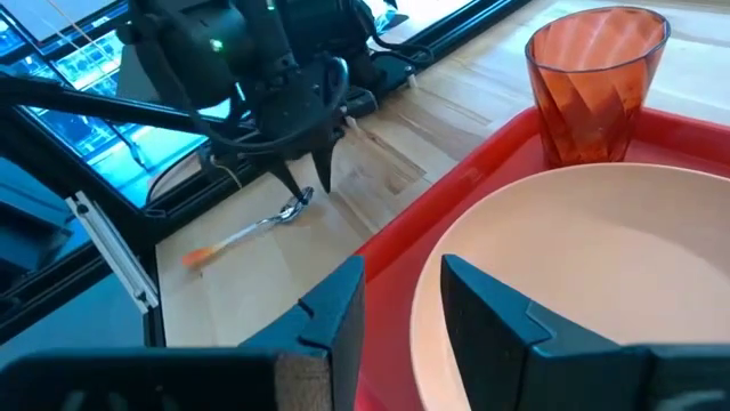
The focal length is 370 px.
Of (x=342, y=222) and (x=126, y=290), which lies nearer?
(x=342, y=222)

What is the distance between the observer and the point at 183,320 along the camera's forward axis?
1.253ft

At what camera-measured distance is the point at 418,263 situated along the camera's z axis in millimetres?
327

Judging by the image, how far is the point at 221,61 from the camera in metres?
0.263

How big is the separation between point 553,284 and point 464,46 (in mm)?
414

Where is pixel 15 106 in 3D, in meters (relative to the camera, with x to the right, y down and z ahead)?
(-0.338, -0.095, 0.347)

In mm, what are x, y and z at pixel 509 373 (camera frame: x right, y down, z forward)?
(24, 29, 64)

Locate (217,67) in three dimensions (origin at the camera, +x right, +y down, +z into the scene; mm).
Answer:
(-108, -98, 259)

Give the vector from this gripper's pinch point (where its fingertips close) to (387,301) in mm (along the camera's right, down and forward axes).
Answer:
(4, 61, 202)

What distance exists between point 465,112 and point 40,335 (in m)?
0.586

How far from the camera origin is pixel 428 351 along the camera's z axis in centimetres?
24.2

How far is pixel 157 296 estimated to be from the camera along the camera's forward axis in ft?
1.376

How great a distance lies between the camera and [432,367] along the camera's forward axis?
236 mm

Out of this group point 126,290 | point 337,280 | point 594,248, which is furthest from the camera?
point 126,290

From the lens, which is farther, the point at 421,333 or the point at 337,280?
the point at 421,333

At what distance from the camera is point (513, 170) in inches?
14.11

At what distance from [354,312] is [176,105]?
10.06 inches

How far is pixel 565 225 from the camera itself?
11.47 inches

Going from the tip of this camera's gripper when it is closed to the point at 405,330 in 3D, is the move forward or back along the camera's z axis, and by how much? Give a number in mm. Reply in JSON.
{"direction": "forward", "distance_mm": 181}

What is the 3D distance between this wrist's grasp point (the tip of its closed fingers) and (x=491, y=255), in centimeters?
20.8

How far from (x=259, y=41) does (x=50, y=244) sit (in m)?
3.169

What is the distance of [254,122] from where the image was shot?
1.071ft

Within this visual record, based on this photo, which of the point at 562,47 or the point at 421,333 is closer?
the point at 421,333

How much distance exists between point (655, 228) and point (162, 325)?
0.454m

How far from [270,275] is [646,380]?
371 mm

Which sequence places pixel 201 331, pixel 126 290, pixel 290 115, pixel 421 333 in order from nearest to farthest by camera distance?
pixel 421 333 → pixel 290 115 → pixel 201 331 → pixel 126 290

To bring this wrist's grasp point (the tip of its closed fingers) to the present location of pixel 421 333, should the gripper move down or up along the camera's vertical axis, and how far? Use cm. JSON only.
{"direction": "down", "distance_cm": 6.6}
